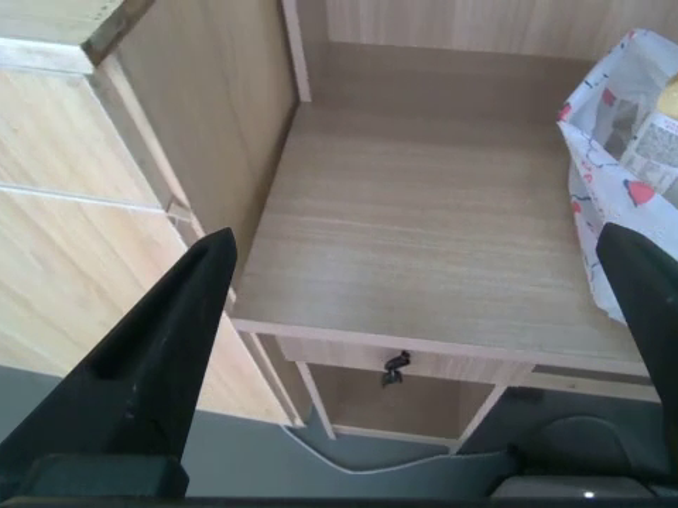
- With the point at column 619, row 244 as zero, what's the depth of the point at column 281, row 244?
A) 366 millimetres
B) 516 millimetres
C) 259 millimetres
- A) 366 millimetres
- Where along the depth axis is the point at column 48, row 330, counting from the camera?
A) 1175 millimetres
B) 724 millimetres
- B) 724 millimetres
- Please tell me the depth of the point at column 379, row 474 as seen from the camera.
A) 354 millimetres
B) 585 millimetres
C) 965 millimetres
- C) 965 millimetres
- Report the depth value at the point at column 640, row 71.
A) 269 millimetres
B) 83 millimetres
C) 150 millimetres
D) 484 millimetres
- D) 484 millimetres
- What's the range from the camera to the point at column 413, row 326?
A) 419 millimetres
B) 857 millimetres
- A) 419 millimetres
